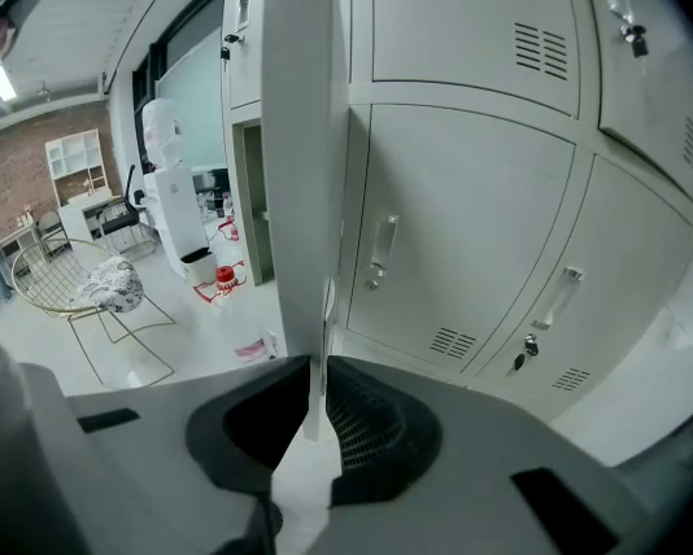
From where this photo was taken, how far away is the spot at pixel <425, 371>? A rough figure will do. Write numbers in words.
=> forty centimetres
From the spot at pixel <230, 90>, how far is the spot at pixel <227, 243>? A rough figure will do. Write numbers in words.
=> seventy-eight centimetres
How far from the camera would you say the spot at pixel <405, 249> is? A rough figure will do. Write numbers in words.
=> twenty-nine centimetres
What distance is the spot at pixel <227, 243> from the camera at? A rough figure will do. Write numbers in words.
=> eighty-nine centimetres
